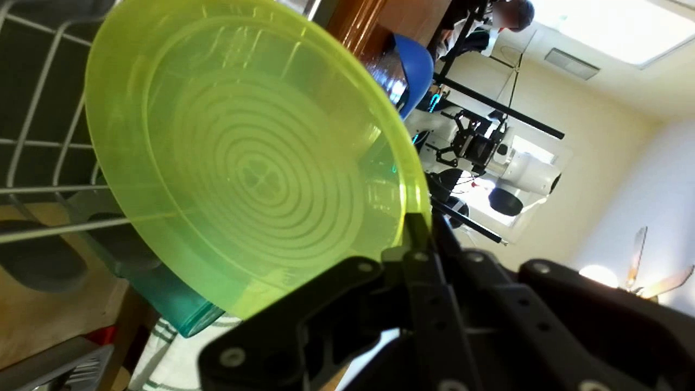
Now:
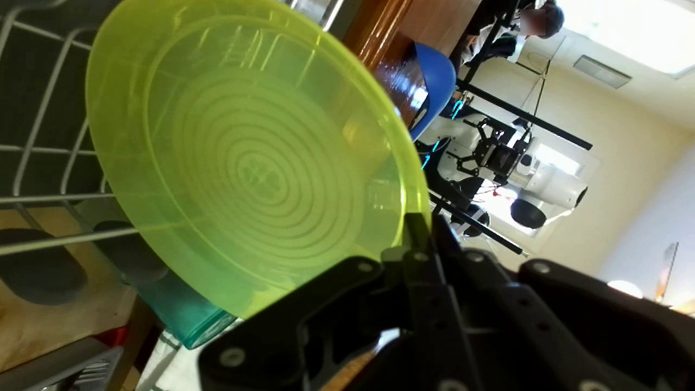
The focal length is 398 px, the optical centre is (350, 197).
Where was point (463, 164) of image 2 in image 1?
[442, 155]
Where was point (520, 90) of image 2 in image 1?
[495, 84]
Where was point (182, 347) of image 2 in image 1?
[176, 338]
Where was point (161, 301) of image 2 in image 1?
[156, 290]
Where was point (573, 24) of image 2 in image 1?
[542, 17]
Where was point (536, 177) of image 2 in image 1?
[512, 166]
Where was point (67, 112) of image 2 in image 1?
[57, 105]
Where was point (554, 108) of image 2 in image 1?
[527, 100]
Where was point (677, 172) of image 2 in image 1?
[645, 160]
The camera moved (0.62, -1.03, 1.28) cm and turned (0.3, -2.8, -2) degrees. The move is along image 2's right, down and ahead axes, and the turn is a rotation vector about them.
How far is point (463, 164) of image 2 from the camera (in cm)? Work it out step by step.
In image 1: (442, 155)
Lens distortion: small
With the camera's turn undone = (442, 155) rotated by (-0.3, 2.8, 2) degrees = (464, 160)
Parallax in y = 160 - 164 = -4 px, too small to triangulate
Depth by eye: about 111.5 cm
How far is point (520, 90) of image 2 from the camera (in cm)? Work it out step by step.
In image 1: (495, 84)
Lens distortion: small
With the camera's turn undone = (495, 84) rotated by (-0.3, 2.8, 2) degrees = (521, 90)
Parallax in x = 521 - 520 = 1 px, too small to triangulate
Depth by eye: about 388.5 cm
